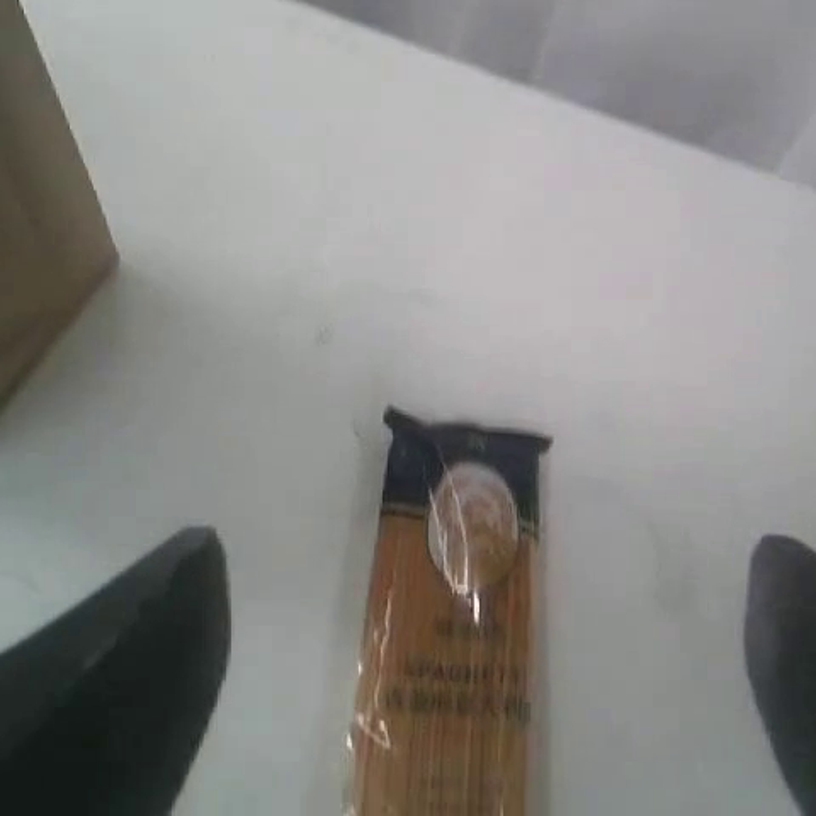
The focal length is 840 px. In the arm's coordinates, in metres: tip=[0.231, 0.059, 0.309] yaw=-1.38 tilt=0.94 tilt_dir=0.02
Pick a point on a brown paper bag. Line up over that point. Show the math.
Brown paper bag: pixel (31, 247)
Where the gripper would land: (315, 805)
Offset right in the picture ≈ -0.152 m
Offset up in the picture ≈ 0.201 m
Picture right, in the arm's axes = (cos(yaw), sin(yaw)) = (cos(-1.38), sin(-1.38)) = (0.190, -0.982)
Picture up, in the arm's axes = (-sin(yaw), cos(yaw)) = (0.982, 0.190)
Move = offset right · picture right + offset up · picture up = -0.152 · (0.190, -0.982) + 0.201 · (0.982, 0.190) = (0.169, 0.187) m
Target = tip + move = (0.231, 0.059) + (0.169, 0.187) = (0.400, 0.246) m
Distance to move = √(0.169² + 0.187²) = 0.252 m
Lined up before the move (within 0.02 m)? 0.252 ≥ 0.02, so no
